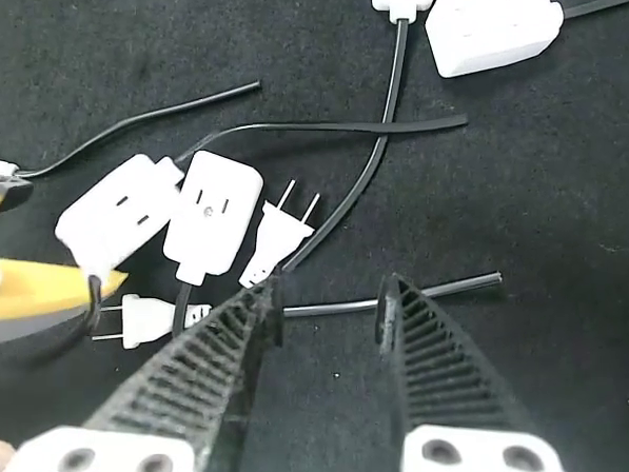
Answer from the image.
Input: Report the point-to-point distance between the spot at pixel (320, 270) and the spot at pixel (428, 24).
(a) 11.9 cm (b) 21.7 cm (c) 6.6 cm
Output: a
Input: From the camera, how far is the spot at pixel (262, 22)?
(a) 37.8 cm (b) 22.4 cm
Output: b
Input: I need the actual distance from the spot at pixel (238, 80) to the spot at pixel (113, 428), not the on-screen one.
(a) 7.2 cm (b) 4.6 cm (c) 17.7 cm (d) 11.3 cm
Output: c
